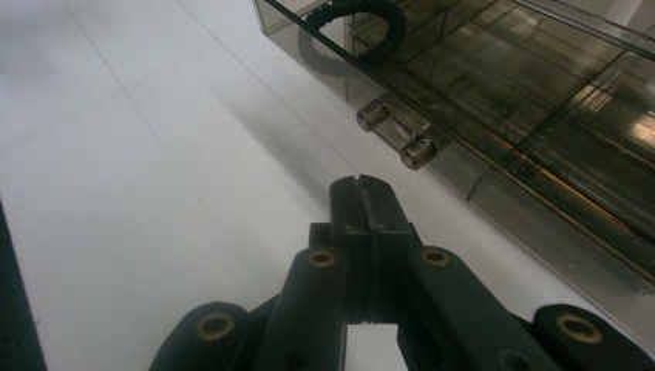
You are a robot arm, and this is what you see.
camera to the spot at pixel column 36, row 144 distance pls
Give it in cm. approx. 25.4 centimetres
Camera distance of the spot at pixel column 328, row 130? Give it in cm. approx. 24.1 centimetres
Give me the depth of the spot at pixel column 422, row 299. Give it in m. approx. 0.064 metres
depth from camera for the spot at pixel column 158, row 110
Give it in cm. approx. 26.4 centimetres
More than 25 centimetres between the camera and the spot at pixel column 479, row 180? no
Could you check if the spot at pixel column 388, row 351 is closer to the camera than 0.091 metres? no
